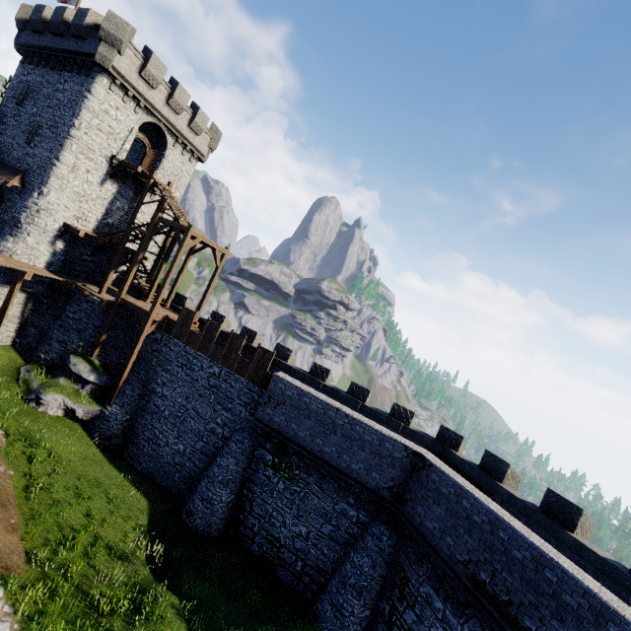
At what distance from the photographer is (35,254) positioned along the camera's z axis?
2106 cm

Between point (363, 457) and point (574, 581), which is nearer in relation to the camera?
point (574, 581)

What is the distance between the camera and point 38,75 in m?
23.0

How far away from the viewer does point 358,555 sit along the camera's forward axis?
14.0 m

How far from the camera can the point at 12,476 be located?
12766 millimetres

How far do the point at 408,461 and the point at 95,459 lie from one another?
16.5 meters

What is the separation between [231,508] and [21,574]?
8.94 meters

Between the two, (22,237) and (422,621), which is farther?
(22,237)

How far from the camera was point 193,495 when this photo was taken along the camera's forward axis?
16.6m

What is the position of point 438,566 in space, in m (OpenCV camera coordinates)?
(4.61, 9.43, 11.85)

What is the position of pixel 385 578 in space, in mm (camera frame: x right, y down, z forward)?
(3040, 11490, 13797)

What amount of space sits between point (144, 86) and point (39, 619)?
2925cm

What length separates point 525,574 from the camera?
9570 mm

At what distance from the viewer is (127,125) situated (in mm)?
23500

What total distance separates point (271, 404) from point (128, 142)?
885 inches

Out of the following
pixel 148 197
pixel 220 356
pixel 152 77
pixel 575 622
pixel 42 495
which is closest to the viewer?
pixel 575 622

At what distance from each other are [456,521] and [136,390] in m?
18.6

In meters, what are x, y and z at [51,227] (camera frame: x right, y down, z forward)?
(-17.82, -5.96, 21.31)

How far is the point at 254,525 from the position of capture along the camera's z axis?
16609 mm

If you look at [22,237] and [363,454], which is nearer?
[363,454]

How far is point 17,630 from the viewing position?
7.95 meters

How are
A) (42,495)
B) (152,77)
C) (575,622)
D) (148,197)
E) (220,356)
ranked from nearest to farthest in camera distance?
(575,622) < (42,495) < (220,356) < (152,77) < (148,197)

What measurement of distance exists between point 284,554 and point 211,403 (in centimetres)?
865
